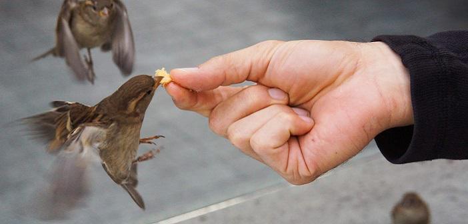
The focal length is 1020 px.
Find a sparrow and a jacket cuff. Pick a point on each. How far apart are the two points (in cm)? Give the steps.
Sparrow: pixel (96, 140), depth ≈ 63.1 cm
Jacket cuff: pixel (422, 102), depth ≈ 66.7 cm
Offset in the image plane ≈ 21.1 cm
Depth offset = 66.7 − 63.1 = 3.6 cm
Distance = √(offset in the image plane² + depth offset²) = √(21.1² + 3.6²) = 21.4 cm
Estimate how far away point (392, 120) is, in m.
0.69
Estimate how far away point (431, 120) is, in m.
0.67
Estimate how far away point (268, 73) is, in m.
0.70
